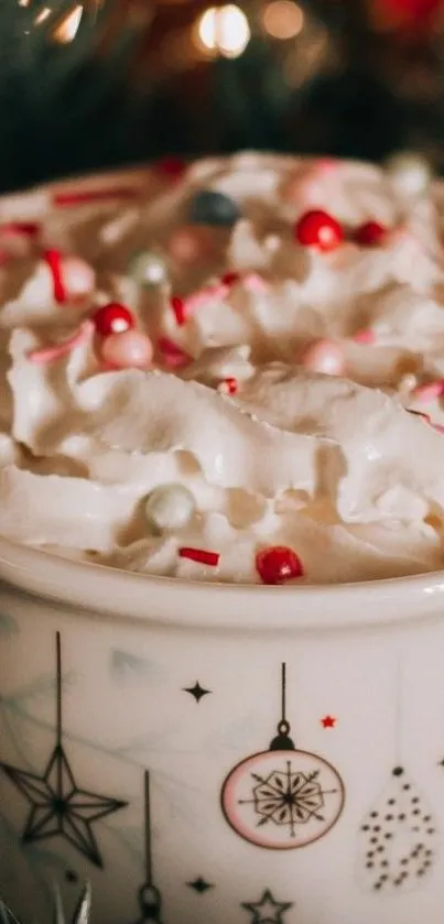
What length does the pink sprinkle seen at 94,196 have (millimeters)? 15 millimeters or so.
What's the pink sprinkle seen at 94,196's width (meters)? Best guess: 0.002 meters.
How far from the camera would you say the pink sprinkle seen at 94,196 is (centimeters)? Around 33.4 centimeters.
